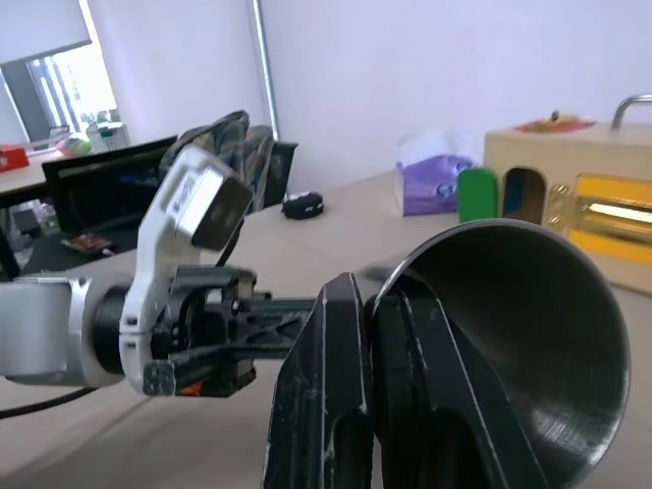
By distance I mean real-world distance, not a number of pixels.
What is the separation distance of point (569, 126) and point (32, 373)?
1.589 feet

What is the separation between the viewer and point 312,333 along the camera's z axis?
7.0 centimetres

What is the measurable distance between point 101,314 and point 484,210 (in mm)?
379

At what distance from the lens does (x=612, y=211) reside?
34.5 cm

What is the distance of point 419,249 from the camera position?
0.081 m

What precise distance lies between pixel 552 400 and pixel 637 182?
30.7 cm

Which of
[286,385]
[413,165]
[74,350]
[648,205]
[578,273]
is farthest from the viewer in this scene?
[413,165]

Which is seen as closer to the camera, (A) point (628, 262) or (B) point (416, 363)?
(B) point (416, 363)

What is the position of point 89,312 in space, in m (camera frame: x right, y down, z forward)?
(-0.120, 0.035, 0.203)

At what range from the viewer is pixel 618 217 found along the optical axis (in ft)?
1.124

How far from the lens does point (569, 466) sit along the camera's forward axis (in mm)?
94

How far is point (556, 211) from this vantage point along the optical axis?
0.383 m

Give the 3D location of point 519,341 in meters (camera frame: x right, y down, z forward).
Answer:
(0.059, 0.030, 0.120)

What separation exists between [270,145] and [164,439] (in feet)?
2.821

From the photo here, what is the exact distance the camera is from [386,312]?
7.4 cm

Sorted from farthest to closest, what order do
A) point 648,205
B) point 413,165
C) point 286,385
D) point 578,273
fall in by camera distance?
1. point 413,165
2. point 648,205
3. point 578,273
4. point 286,385

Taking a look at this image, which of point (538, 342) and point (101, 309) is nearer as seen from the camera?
point (538, 342)

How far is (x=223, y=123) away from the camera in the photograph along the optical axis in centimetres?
114.0

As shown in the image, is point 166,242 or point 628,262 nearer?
point 166,242

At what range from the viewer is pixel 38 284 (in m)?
0.203

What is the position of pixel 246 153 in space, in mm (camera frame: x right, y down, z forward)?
(-205, -244, 1071)

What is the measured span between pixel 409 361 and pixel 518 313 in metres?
0.067

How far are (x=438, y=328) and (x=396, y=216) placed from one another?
54.5 cm
